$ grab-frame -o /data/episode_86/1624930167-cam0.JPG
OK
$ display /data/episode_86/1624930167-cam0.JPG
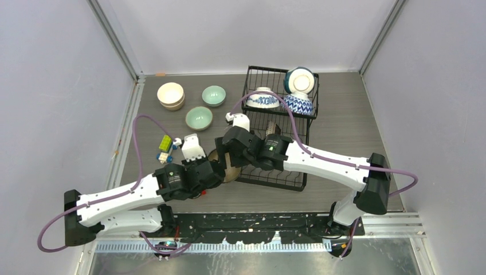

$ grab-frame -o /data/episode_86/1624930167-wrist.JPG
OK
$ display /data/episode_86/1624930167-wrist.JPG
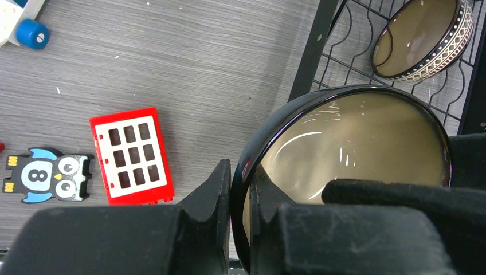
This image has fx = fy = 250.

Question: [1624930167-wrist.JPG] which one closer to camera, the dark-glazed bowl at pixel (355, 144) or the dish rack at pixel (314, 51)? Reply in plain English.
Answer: The nearer one is the dark-glazed bowl.

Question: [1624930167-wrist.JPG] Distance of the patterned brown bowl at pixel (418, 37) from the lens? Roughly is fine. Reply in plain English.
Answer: About 292 millimetres.

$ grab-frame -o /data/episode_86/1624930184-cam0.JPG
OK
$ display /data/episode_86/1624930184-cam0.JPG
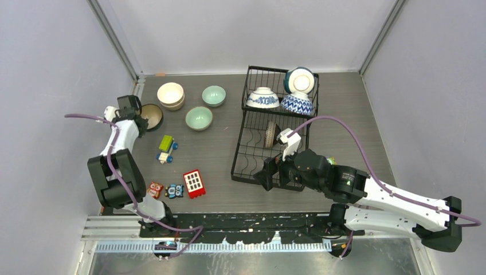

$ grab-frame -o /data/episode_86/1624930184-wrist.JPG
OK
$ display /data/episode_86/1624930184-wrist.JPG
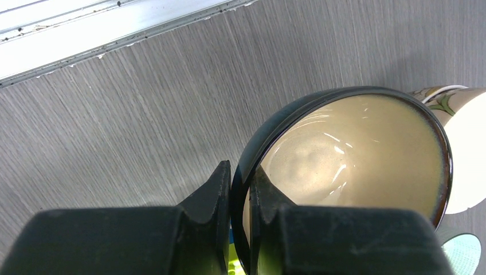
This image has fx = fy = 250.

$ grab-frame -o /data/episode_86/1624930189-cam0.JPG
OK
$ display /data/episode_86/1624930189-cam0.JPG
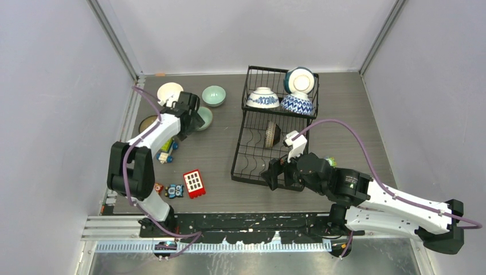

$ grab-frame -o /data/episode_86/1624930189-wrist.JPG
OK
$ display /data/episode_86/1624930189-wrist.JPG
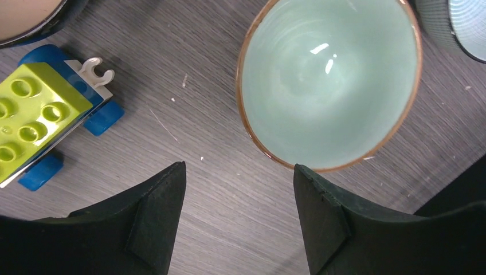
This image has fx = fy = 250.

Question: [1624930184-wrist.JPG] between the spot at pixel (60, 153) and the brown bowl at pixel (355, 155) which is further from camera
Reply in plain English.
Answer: That's the spot at pixel (60, 153).

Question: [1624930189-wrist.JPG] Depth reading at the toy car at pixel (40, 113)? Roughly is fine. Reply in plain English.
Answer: About 122 millimetres.

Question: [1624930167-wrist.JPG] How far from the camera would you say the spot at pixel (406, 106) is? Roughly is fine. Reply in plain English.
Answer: Estimated at 121 millimetres.

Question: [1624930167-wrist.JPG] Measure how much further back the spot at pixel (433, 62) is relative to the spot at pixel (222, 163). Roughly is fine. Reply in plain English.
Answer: The gap is 125 millimetres.

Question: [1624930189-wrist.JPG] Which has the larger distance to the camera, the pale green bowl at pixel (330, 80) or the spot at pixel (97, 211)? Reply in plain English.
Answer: The pale green bowl at pixel (330, 80).

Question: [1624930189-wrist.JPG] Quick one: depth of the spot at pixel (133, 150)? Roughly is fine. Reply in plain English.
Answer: 203 millimetres.

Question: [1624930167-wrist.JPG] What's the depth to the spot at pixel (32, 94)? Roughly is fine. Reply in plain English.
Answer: Maybe 254 millimetres.

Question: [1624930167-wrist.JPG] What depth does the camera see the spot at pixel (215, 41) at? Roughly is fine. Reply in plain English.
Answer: It's 304 millimetres away.

